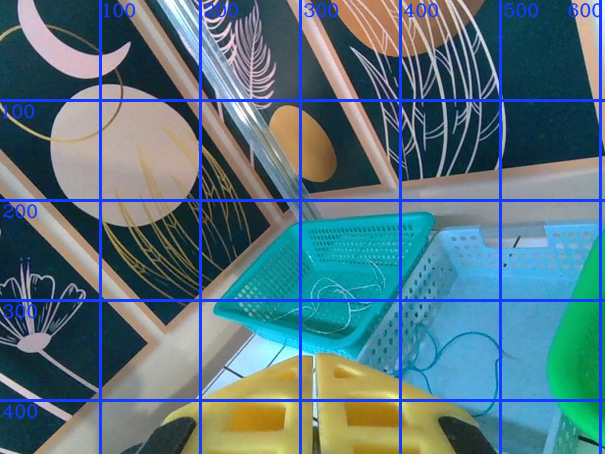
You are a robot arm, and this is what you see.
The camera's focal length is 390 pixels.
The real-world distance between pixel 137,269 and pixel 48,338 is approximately 17.2 centimeters.
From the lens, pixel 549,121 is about 47.7 centimeters away.
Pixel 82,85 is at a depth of 65.5 centimeters.
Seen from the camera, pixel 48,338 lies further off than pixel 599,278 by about 26.2 centimeters.
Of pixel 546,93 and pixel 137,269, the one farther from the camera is pixel 137,269.
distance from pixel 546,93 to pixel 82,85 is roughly 69.7 centimeters
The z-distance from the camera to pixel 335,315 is 66.4 centimeters.
